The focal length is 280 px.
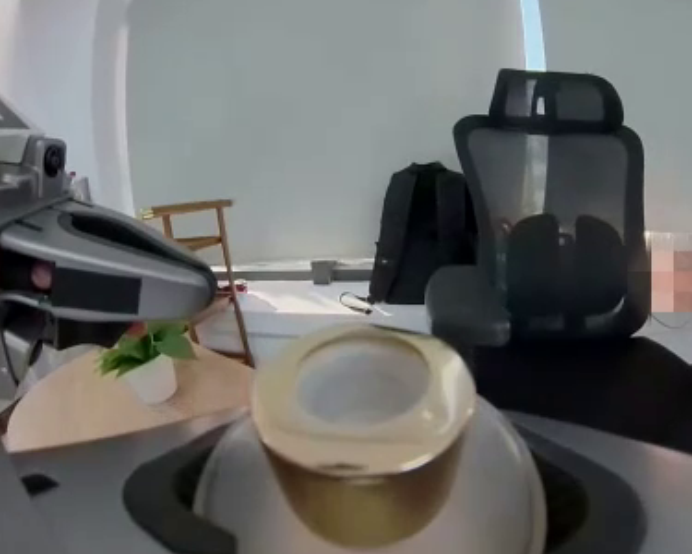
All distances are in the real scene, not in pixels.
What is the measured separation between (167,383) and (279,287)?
0.777 meters

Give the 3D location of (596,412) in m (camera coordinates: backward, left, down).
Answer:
(-0.331, -0.412, 0.230)

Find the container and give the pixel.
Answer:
[366, 514]

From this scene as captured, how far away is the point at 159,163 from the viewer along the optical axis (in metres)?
1.141

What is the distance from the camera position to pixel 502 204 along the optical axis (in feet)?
2.032

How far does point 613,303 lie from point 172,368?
3.323 ft

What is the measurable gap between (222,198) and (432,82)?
948 mm

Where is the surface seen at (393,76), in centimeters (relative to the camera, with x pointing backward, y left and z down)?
(-84.4, -15.6, -70.5)

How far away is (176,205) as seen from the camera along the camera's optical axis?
0.720 m

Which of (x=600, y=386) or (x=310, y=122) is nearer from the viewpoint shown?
(x=600, y=386)

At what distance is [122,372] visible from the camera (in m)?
0.419

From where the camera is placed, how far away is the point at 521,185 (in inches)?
23.99

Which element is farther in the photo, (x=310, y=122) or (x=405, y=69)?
(x=310, y=122)

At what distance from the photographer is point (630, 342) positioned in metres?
0.474

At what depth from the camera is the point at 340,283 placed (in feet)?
4.035

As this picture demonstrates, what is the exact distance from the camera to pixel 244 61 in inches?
36.40

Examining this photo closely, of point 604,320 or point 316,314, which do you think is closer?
point 604,320

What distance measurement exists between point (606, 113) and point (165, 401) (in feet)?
4.080
